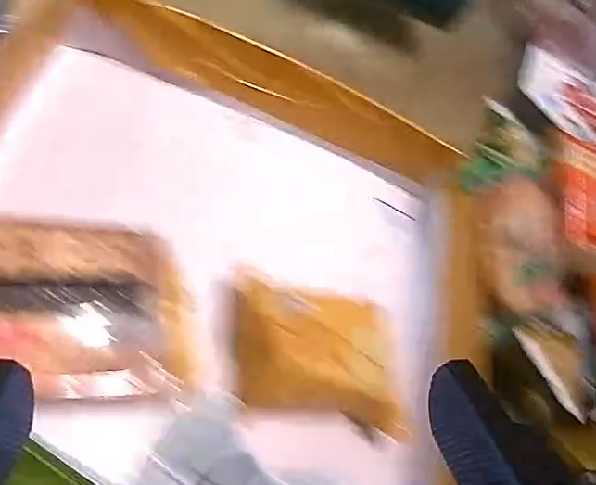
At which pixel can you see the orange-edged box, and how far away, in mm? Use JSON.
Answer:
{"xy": [255, 51], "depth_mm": 275}

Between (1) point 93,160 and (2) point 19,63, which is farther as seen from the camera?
(1) point 93,160

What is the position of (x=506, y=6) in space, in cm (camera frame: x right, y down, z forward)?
(26.0, -27.9, 61.9)

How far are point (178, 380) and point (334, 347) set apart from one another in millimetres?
60

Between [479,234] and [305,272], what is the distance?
0.305 ft

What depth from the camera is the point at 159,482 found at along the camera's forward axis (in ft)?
0.602

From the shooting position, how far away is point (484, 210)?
0.285 metres

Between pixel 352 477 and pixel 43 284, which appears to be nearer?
pixel 43 284

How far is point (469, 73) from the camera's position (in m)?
0.520

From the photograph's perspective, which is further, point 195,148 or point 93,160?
point 195,148

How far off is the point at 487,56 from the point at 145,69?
41.2 centimetres

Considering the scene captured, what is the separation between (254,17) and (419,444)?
0.327 meters

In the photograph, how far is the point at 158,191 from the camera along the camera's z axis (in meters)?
0.250

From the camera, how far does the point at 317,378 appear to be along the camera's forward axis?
206 millimetres

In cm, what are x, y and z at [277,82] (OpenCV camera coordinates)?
(-1.0, -8.2, 28.7)

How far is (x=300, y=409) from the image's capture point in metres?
0.219

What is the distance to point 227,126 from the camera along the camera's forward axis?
0.948 ft

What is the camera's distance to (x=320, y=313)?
22.1 centimetres
